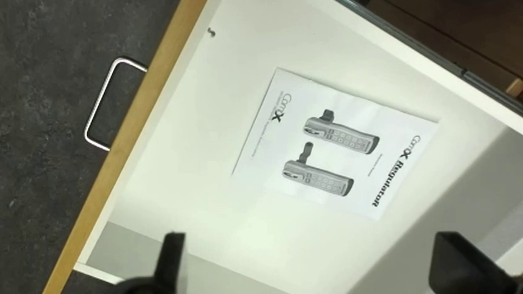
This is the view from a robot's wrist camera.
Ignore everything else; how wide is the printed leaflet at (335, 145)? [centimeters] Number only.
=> 19.6
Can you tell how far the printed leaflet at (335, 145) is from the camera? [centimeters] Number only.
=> 52.2
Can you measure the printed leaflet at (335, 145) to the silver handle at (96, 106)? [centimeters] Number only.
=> 88.5
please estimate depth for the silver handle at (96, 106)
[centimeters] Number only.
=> 125.1
